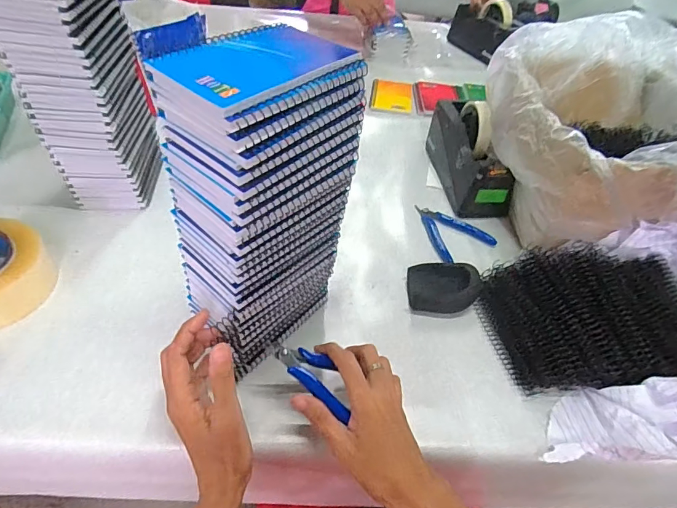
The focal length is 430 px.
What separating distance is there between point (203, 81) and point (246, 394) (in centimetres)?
29.2

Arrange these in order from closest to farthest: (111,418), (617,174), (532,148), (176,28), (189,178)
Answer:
(189,178) < (111,418) < (617,174) < (532,148) < (176,28)

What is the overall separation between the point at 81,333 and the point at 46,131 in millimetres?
241

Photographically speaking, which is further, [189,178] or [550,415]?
[550,415]

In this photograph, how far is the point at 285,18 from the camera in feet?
3.769

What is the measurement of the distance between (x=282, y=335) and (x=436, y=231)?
26.7 cm

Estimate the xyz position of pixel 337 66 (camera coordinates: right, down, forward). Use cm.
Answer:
(0.0, -13.4, 30.4)

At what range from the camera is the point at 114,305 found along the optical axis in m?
0.483

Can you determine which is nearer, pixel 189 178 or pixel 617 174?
pixel 189 178

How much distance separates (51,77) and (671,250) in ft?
2.433

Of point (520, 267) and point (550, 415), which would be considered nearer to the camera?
point (550, 415)

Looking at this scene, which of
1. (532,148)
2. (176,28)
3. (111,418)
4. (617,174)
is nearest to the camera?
(111,418)

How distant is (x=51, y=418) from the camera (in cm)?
39.6

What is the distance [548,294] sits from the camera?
1.565 feet

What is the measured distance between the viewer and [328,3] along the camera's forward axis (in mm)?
1121

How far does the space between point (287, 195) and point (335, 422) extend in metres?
0.197

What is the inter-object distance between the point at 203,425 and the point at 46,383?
19.0 cm

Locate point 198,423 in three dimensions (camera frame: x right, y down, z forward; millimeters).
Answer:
(-112, 136, 342)

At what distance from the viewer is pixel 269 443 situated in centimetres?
39.9

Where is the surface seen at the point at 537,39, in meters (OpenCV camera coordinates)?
(0.271, -0.293, 0.579)

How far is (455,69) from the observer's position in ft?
3.150

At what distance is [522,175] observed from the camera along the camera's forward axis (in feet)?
1.773

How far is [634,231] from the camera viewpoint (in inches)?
20.65
